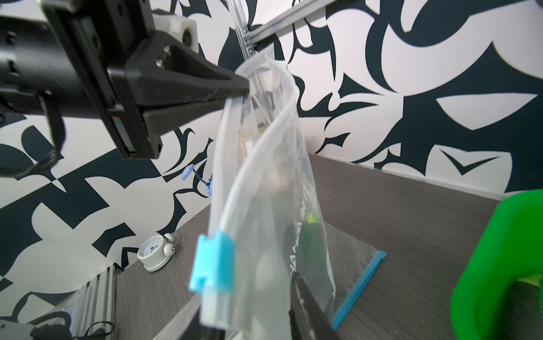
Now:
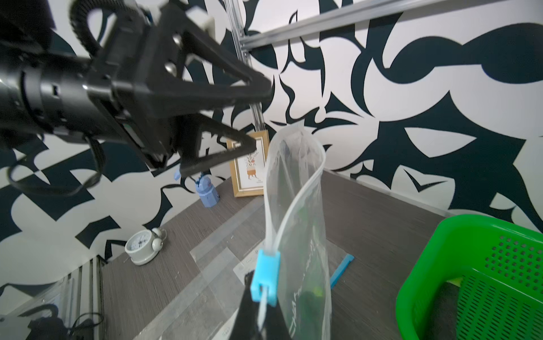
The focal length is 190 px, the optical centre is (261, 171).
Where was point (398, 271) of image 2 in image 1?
[445, 270]
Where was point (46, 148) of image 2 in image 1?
[61, 157]
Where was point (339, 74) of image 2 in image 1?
[351, 51]
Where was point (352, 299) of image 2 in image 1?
[388, 304]
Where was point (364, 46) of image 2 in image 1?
[377, 12]
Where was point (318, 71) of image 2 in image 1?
[328, 53]
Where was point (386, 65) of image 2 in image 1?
[406, 29]
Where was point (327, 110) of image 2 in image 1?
[342, 95]
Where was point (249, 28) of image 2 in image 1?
[253, 23]
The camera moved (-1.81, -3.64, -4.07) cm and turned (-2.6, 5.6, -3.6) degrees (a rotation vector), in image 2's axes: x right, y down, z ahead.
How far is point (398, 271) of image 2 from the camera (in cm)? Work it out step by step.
In image 1: (445, 270)
Lens distortion: small, but non-square pixels can throw off triangulation
Depth ≈ 37.2 cm
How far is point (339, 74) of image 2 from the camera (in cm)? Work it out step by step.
In image 1: (351, 51)
Lens distortion: small, but non-square pixels can throw off triangulation
Depth ≈ 50.0 cm
